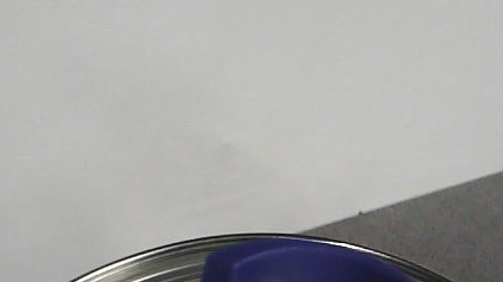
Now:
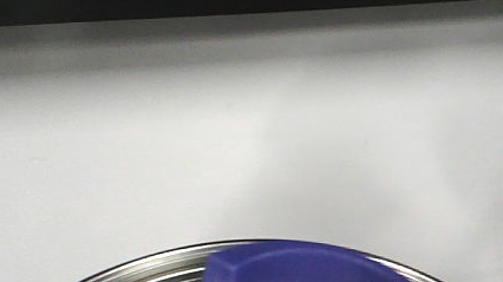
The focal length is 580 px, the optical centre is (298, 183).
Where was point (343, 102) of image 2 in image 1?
out of view
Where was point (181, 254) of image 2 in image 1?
moved
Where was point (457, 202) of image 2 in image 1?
[114, 125]
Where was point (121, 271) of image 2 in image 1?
moved
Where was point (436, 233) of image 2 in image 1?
[92, 168]
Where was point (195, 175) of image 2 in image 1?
out of view
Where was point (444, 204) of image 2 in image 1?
[95, 129]
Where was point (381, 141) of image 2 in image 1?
out of view
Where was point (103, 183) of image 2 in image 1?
out of view
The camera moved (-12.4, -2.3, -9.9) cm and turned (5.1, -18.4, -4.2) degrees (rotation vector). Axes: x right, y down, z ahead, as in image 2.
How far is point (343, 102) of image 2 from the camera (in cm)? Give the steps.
Match in image 1: out of view, so can't triangulate
Estimated depth ≈ 42.1 cm
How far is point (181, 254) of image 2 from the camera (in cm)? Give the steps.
Match in image 1: it moved, so can't triangulate
Estimated depth ≈ 18.0 cm
